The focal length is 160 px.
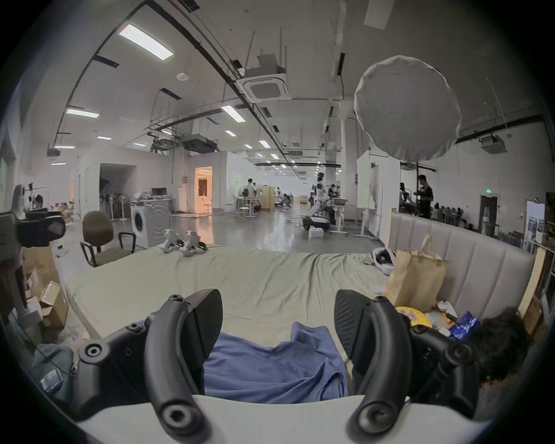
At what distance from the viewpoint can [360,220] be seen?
5273 millimetres

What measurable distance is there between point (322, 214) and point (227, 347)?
179.16 inches

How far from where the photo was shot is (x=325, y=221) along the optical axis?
4.13 m

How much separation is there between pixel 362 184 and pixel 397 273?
4.14 m

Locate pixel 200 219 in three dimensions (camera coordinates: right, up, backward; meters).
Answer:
(-2.914, 0.106, -5.795)

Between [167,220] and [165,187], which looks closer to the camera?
[167,220]

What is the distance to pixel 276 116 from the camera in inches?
281.72

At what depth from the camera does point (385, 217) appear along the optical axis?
2.89 meters

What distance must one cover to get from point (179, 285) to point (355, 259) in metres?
1.13

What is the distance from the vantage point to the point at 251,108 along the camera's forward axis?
4.31m

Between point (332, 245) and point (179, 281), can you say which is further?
point (332, 245)

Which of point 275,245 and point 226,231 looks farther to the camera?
point 226,231

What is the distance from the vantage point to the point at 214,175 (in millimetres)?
7264

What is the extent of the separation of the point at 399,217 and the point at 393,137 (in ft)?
2.03

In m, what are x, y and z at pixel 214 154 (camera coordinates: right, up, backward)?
(-3.024, 3.262, -7.128)

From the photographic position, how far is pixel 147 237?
2189mm

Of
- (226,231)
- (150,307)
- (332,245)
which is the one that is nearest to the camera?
(150,307)

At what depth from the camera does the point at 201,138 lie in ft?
19.77

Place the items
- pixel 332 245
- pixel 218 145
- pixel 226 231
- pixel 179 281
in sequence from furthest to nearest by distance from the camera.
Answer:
pixel 218 145 → pixel 226 231 → pixel 332 245 → pixel 179 281

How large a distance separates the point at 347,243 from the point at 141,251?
3373 mm

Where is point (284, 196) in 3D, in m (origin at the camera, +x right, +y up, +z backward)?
(0.304, 1.141, -7.337)

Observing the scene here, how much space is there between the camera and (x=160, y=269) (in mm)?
804

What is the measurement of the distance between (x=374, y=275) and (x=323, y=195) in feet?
11.65
